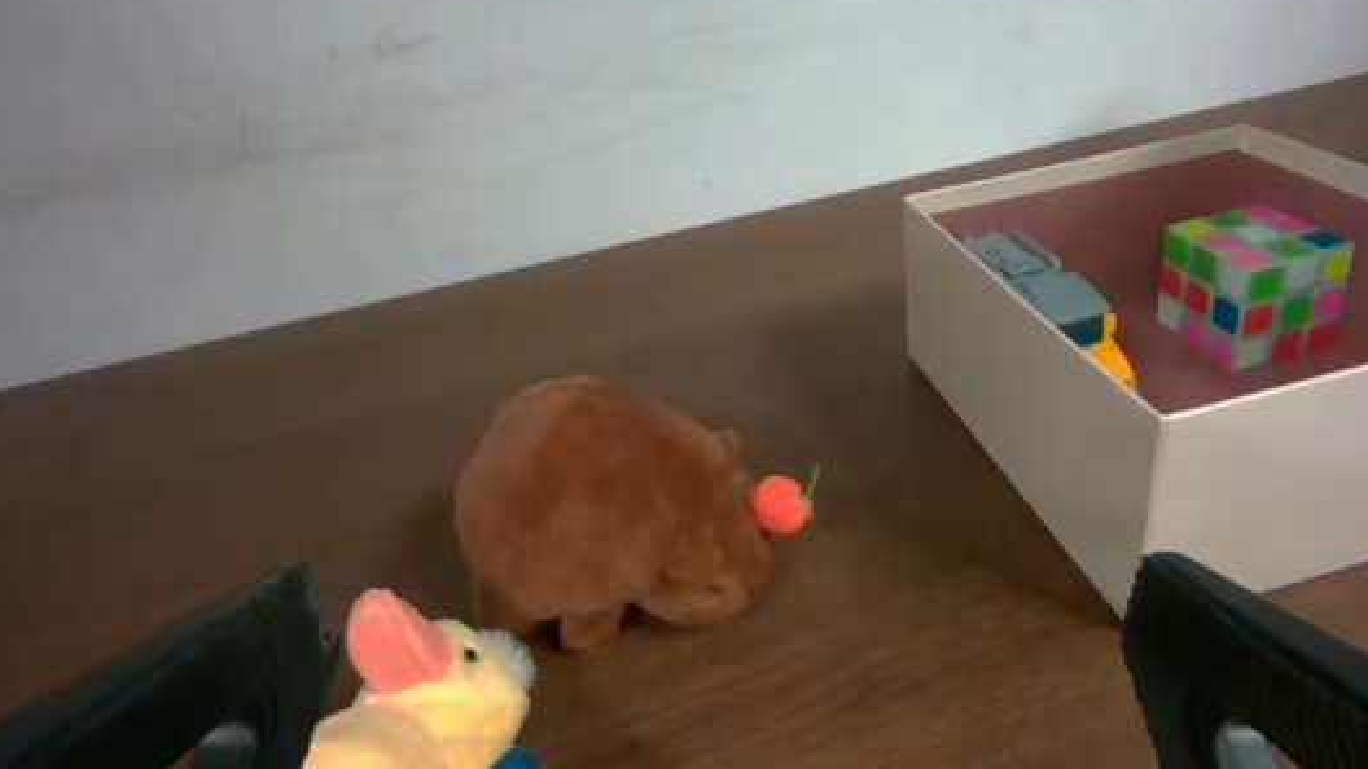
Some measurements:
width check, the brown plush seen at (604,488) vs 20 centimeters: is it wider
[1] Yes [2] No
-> 2
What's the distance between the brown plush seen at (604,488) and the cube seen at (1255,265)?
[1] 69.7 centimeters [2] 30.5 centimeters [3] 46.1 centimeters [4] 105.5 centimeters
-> 2
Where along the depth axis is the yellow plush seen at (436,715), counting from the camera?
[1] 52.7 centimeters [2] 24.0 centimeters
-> 2
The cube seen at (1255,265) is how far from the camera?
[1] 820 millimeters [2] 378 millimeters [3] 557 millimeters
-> 2
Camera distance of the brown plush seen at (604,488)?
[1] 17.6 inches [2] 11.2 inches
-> 2
